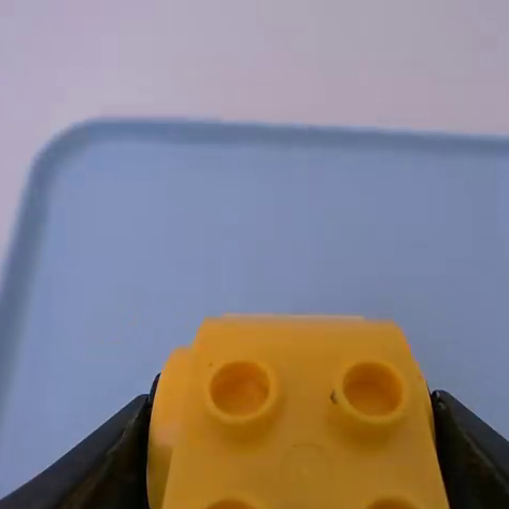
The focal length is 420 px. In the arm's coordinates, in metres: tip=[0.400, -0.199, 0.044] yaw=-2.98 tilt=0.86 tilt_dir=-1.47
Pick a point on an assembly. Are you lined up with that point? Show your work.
Assembly: at (304, 421)
Where the gripper would land if lowered vertically: (294, 417)
Offset right in the picture: about 0.000 m
Offset up in the picture: about -0.002 m
Picture right, in the arm's axes = (cos(yaw), sin(yaw)) = (cos(-2.98), sin(-2.98)) = (-0.987, -0.161)
Picture up, in the arm's axes = (-sin(yaw), cos(yaw)) = (0.161, -0.987)
Move = offset right * picture right + offset up * picture up = 0.000 * (-0.987, -0.161) + (-0.002) * (0.161, -0.987) = (0.000, 0.002) m
New position = tip + move = (0.400, -0.199) + (0.000, 0.002) = (0.400, -0.197) m
Distance to move = sqrt(0.000^2 + 0.002^2) = 0.002 m
Lined up (within 0.02 m)? 0.002 < 0.02, so yes
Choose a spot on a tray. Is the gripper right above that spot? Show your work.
Tray: at (301, 226)
Where the gripper would land if lowered vertically: (294, 417)
Offset right in the picture: about 0.010 m
Offset up in the picture: about 0.091 m
Picture right, in the arm's axes = (cos(yaw), sin(yaw)) = (cos(-2.98), sin(-2.98)) = (-0.987, -0.161)
Picture up, in the arm's axes = (-sin(yaw), cos(yaw)) = (0.161, -0.987)
Move = offset right * picture right + offset up * picture up = 0.010 * (-0.987, -0.161) + 0.091 * (0.161, -0.987) = (0.005, -0.091) m
New position = tip + move = (0.400, -0.199) + (0.005, -0.091) = (0.405, -0.290) m
Distance to move = sqrt(0.005^2 + (-0.091)^2) = 0.091 m
Lined up (within 0.02 m)? 0.091 >= 0.02, so no
